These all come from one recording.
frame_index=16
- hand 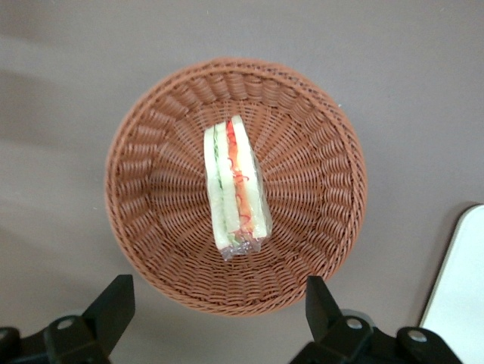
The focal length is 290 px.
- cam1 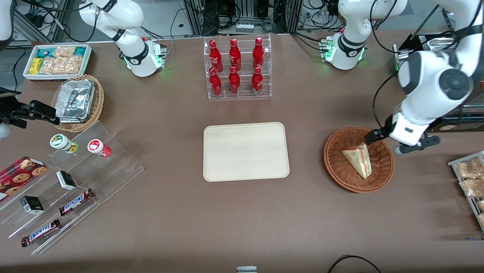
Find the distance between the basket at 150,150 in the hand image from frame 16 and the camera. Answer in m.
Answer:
~0.36 m
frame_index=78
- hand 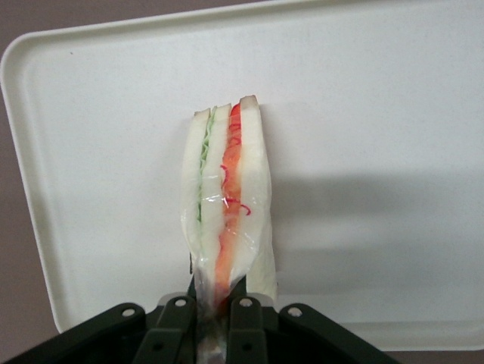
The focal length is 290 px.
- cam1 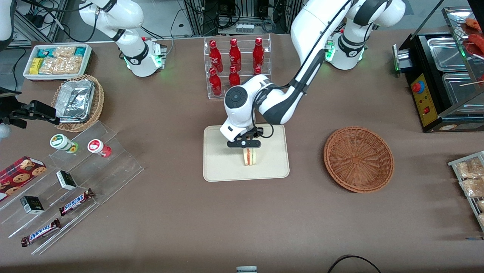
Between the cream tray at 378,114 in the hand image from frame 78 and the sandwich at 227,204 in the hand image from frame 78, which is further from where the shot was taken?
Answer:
the cream tray
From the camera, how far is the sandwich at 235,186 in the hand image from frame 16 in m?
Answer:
~0.28 m
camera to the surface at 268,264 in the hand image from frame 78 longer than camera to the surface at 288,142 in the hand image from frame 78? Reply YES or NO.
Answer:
NO
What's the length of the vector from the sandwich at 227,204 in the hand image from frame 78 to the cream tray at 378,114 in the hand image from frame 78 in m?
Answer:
~0.14 m
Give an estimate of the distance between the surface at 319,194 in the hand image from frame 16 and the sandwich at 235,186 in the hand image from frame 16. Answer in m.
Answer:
~0.13 m
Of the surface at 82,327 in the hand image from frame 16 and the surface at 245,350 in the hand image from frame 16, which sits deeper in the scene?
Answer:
the surface at 245,350 in the hand image from frame 16
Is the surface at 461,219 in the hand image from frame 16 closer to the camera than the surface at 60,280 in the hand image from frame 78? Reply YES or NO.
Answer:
NO
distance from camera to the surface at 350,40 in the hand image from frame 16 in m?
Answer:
~0.35 m
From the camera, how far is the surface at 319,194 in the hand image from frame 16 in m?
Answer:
~0.37 m
